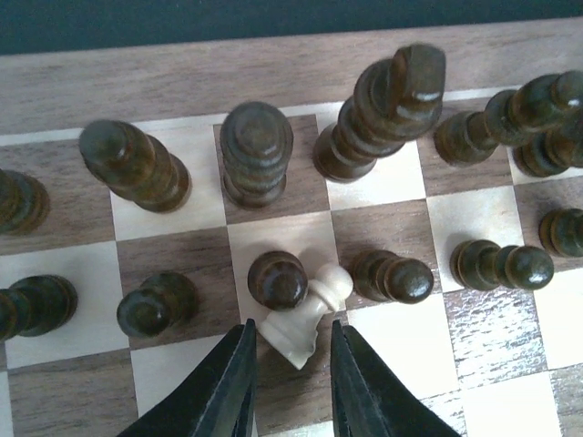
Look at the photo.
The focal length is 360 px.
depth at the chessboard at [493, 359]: 109 mm
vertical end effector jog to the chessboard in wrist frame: down 14 mm
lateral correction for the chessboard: right
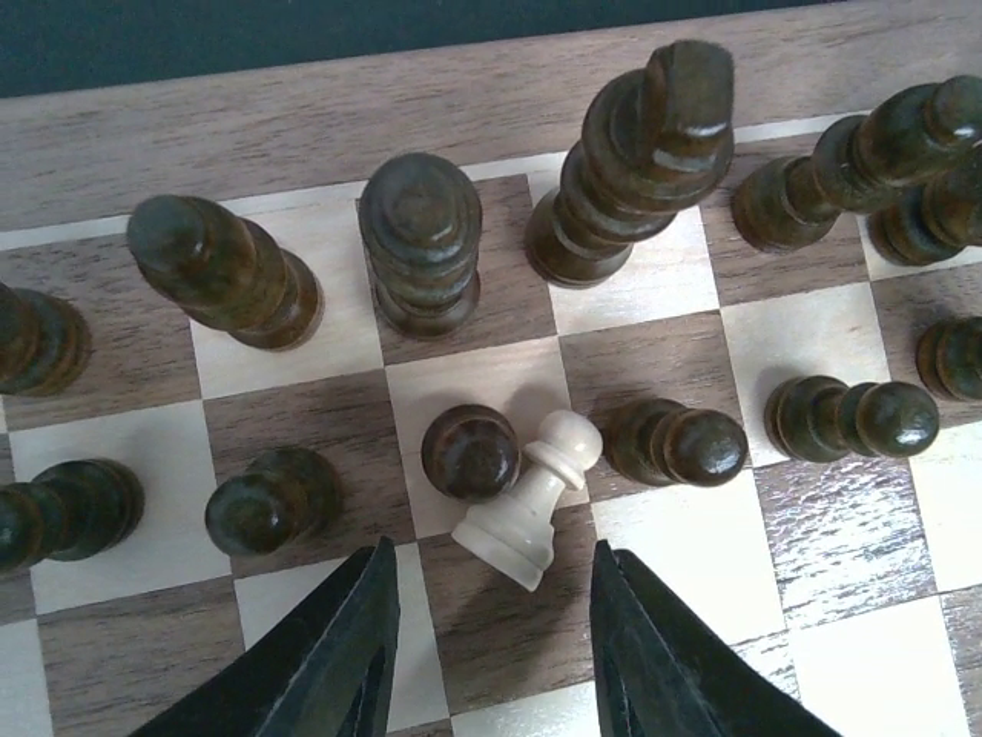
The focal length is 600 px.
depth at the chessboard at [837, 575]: 108 mm
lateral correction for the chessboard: right
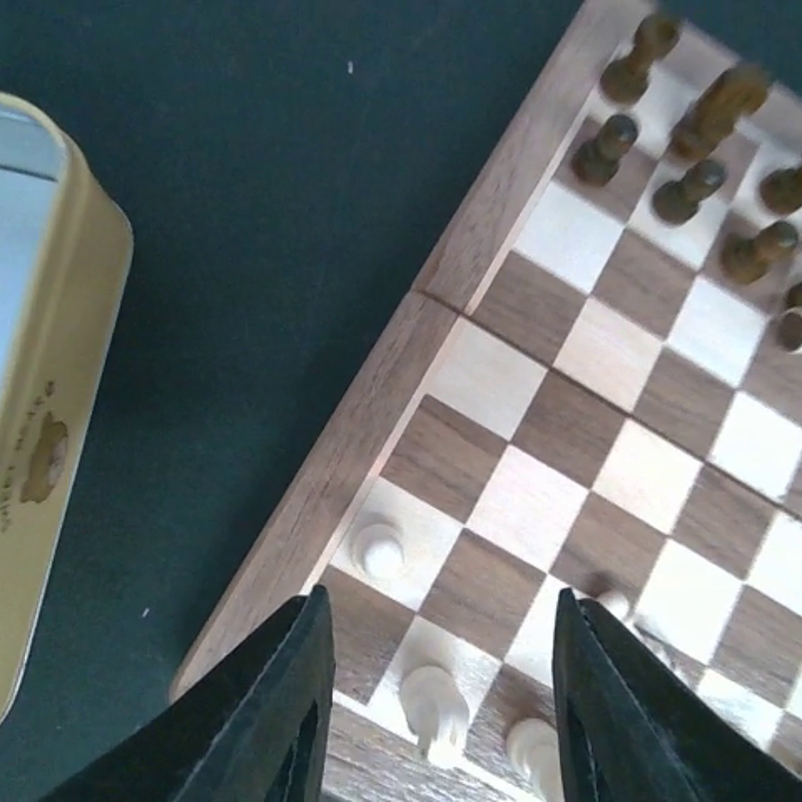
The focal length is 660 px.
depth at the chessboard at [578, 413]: 213 mm
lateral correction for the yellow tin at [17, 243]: left
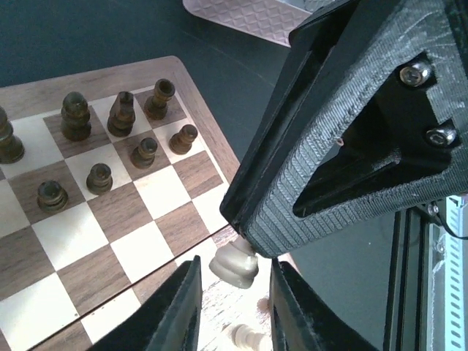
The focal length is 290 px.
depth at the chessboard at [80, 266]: 164 mm
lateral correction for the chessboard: left
